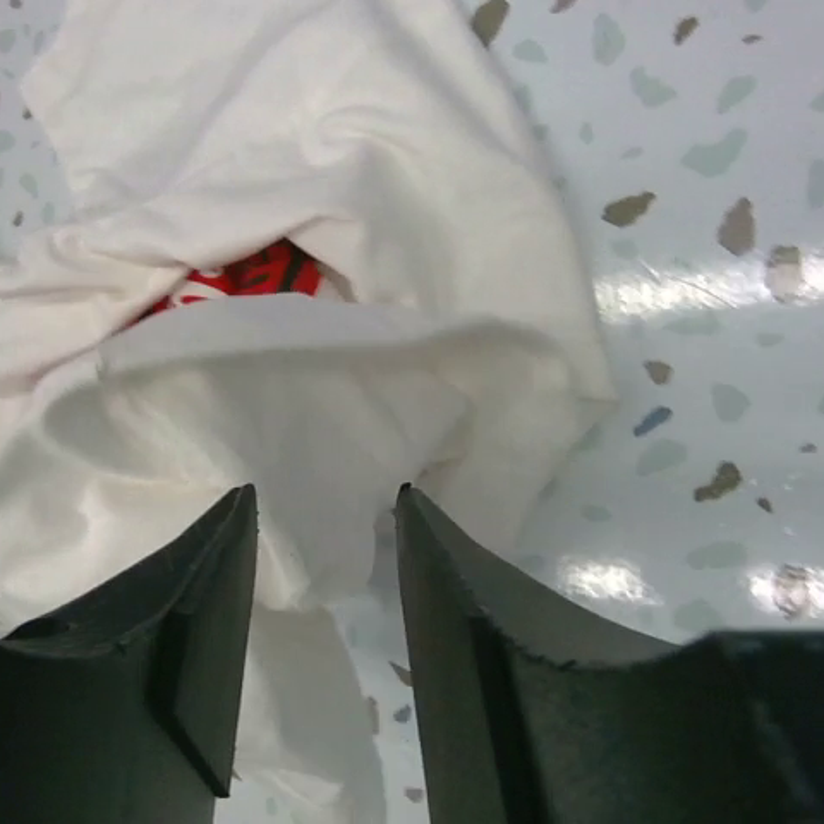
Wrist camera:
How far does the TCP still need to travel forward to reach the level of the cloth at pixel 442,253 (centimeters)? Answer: 15.7 cm
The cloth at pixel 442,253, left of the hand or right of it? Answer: right
